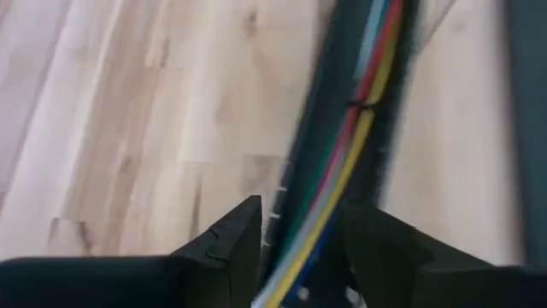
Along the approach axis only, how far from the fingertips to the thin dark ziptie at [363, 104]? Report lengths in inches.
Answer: 3.6 inches
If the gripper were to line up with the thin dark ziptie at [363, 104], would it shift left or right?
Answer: right
